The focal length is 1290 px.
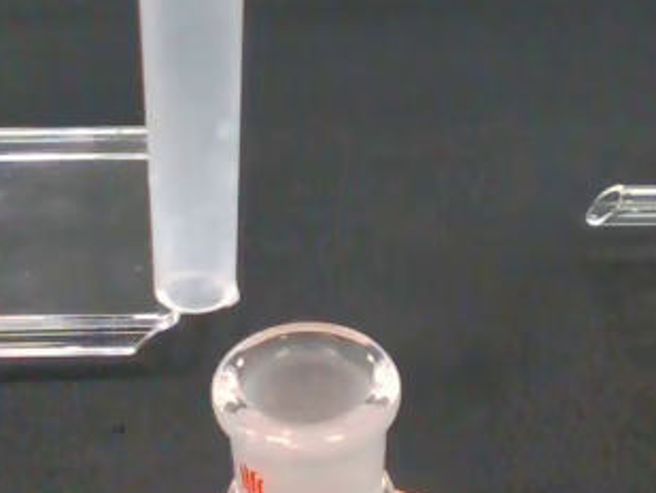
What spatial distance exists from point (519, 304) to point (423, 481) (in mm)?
68

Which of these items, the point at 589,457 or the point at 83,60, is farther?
the point at 83,60

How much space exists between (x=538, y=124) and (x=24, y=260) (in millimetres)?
167

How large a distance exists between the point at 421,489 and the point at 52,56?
0.785 feet

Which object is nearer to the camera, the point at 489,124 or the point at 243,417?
the point at 243,417

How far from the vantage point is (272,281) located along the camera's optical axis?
0.352m

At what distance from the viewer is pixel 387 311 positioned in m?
0.340

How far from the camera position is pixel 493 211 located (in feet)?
1.233

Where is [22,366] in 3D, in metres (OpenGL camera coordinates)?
(-0.076, -0.030, -0.327)

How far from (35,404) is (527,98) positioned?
196mm

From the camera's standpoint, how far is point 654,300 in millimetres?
341

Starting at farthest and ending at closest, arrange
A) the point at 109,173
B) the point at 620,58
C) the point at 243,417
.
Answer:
1. the point at 620,58
2. the point at 109,173
3. the point at 243,417

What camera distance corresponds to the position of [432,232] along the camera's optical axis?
36.8cm

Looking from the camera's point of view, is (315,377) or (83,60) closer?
(315,377)

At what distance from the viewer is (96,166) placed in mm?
388

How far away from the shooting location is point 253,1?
0.492m

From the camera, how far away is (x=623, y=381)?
1.036 ft

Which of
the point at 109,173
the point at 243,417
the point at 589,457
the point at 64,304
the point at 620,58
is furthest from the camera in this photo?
the point at 620,58

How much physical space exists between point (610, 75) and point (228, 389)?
0.942 feet

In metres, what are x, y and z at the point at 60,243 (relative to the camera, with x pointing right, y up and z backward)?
(-0.073, 0.001, -0.358)

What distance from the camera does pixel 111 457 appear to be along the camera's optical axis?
30.1cm

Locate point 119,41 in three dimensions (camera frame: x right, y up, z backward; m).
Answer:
(-0.075, 0.074, -0.467)

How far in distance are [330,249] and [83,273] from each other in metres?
0.067
